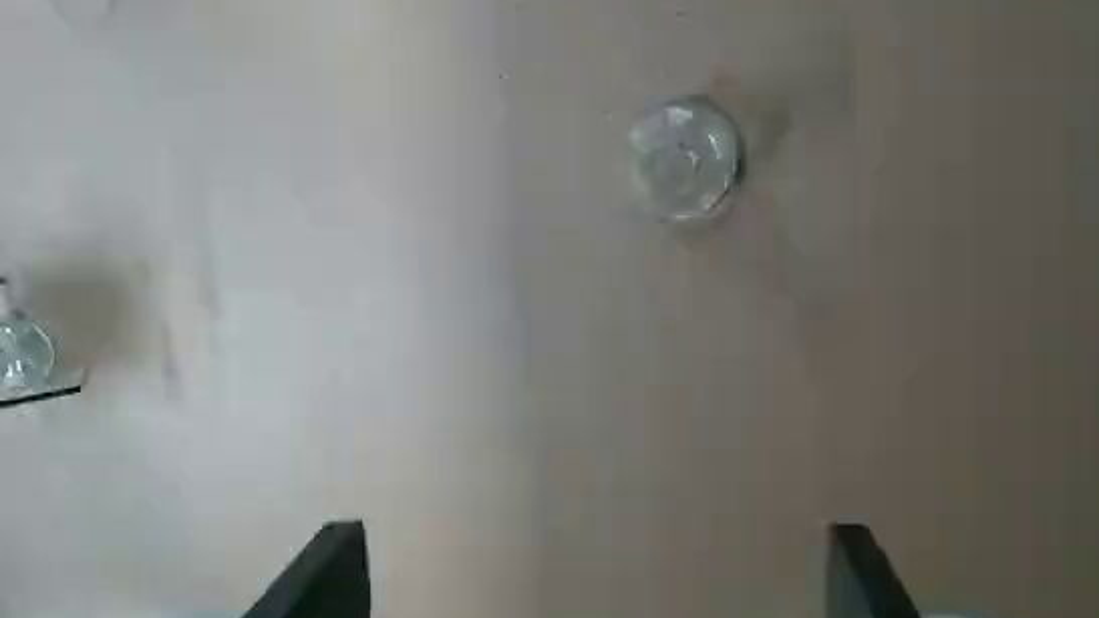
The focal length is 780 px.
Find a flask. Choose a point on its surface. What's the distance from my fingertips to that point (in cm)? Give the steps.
Where the fingertips would meet: pixel (604, 532), depth ≈ 15.6 cm
Flask: pixel (685, 158), depth ≈ 59.7 cm
Ahead = object depth - fingertip depth = 59.7 - 15.6 = 44.1 cm
Right of the fingertips ≈ 3.8 cm
Down from the fingertips ≈ -13.2 cm
Total distance = √(ahead² + right² + down²) = √(44.1² + 3.8² + (-13.2)²) = 46.2 cm
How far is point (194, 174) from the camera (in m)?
0.628
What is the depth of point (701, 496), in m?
0.637
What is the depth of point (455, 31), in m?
0.595
